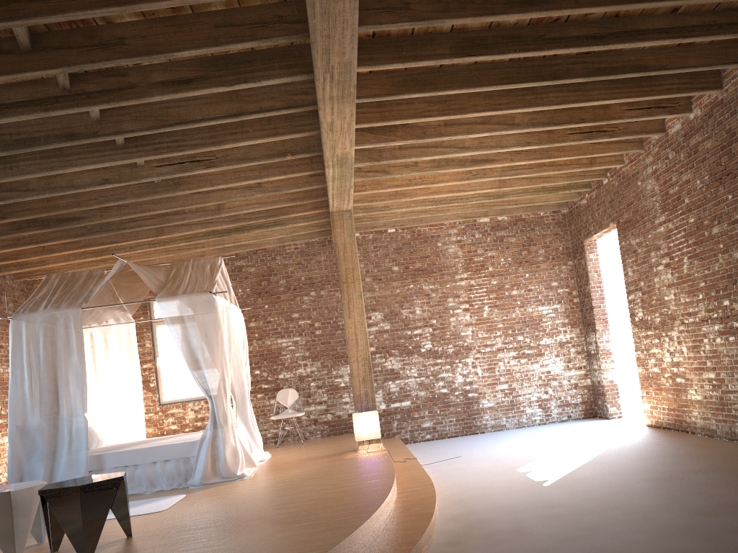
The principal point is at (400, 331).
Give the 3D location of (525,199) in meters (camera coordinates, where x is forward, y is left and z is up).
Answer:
(10.54, -2.05, 2.18)

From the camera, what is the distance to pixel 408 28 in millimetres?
4978

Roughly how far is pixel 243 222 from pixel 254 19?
15.7ft

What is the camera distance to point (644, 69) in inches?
230

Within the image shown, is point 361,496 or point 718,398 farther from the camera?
point 718,398

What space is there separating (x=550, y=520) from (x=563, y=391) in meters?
6.44

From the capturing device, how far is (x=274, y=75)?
4.97m

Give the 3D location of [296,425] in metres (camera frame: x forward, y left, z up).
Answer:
(10.62, 1.73, -1.58)

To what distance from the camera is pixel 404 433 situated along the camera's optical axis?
10.8m

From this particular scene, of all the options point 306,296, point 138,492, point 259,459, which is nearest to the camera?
point 138,492

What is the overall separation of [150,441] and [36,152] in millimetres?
3563

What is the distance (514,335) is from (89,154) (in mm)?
7260

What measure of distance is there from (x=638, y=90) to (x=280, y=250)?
631 cm

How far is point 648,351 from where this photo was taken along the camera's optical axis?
8.84 meters

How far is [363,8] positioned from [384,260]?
6562 mm

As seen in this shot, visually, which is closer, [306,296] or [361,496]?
[361,496]

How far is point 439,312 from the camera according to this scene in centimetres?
1094

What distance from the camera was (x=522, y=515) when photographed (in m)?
5.08

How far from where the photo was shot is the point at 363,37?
5022mm

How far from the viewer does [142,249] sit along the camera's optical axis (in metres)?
9.40

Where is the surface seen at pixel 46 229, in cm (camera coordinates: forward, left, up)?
(759, 424, 122)

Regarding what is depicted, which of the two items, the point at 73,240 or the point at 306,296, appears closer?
the point at 73,240

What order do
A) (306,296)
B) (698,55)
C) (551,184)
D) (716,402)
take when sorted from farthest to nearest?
(306,296), (551,184), (716,402), (698,55)
